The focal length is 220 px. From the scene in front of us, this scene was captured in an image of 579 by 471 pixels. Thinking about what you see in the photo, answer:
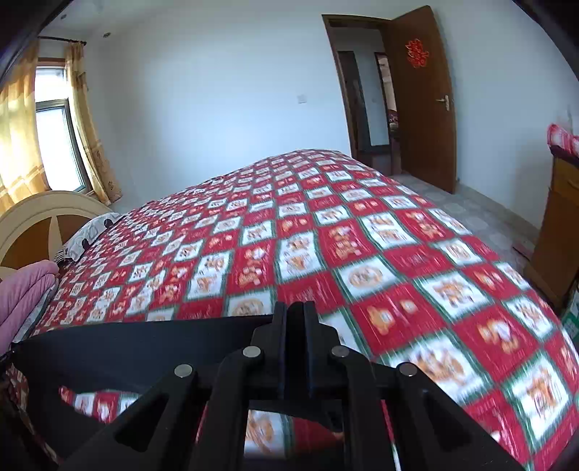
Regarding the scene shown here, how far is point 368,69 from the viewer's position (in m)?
2.83

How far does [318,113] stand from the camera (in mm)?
1991

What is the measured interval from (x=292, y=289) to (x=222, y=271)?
0.17m

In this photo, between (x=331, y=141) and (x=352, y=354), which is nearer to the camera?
(x=352, y=354)

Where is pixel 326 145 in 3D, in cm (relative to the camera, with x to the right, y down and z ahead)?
(37.7, -111.8, 218.1)

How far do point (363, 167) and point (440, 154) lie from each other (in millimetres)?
1662

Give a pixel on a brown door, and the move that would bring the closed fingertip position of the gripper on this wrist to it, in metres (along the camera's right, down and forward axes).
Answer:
(420,98), offset (1.358, -1.634, 1.522)

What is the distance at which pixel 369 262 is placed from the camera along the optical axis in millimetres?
364

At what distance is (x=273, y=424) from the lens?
169 millimetres

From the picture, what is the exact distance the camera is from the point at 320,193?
69.0 centimetres

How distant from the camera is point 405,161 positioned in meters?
2.47

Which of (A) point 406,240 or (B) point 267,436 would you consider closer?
(B) point 267,436

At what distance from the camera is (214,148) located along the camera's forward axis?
2.02 metres

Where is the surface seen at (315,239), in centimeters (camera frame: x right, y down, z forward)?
(5.0, -2.1, 47.4)

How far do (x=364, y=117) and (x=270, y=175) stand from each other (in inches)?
131.14

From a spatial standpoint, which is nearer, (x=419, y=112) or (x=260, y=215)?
(x=260, y=215)

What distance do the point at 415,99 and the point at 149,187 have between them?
311.7cm

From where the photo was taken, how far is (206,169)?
83.35 inches
